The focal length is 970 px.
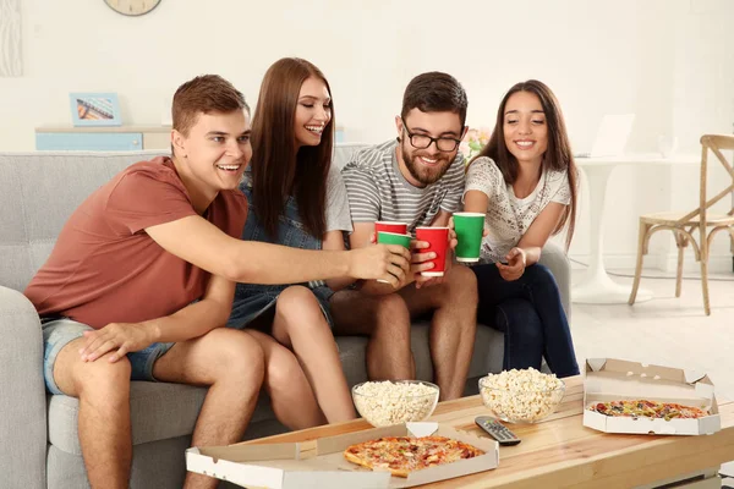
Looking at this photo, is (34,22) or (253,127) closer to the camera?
(253,127)

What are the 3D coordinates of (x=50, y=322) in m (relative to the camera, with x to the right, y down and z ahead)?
(-0.69, 0.17, 2.12)

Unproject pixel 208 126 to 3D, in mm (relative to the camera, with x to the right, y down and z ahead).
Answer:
(-348, -259, 2123)

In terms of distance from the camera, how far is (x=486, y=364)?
8.89 feet

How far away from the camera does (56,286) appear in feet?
7.07

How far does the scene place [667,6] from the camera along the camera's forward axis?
6.00m

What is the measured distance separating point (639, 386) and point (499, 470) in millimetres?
575

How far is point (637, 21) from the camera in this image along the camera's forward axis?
6031 millimetres

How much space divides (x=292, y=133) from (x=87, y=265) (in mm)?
651

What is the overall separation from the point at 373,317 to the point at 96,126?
358cm

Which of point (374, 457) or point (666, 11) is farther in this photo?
point (666, 11)

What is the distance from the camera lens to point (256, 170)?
2471mm

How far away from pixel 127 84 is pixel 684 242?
330 cm

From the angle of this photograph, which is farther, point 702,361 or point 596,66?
point 596,66

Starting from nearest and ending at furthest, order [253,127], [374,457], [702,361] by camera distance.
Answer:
[374,457]
[253,127]
[702,361]

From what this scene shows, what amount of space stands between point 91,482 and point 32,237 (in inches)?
31.7

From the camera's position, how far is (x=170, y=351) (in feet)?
6.91

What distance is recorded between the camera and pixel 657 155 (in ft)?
17.4

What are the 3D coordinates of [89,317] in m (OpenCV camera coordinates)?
(-0.61, 0.16, 2.12)

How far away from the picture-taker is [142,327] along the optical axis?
1996 mm

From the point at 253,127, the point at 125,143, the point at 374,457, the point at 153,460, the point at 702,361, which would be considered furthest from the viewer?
the point at 125,143

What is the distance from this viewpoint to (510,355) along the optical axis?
2.67 metres

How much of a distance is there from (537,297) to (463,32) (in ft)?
11.8
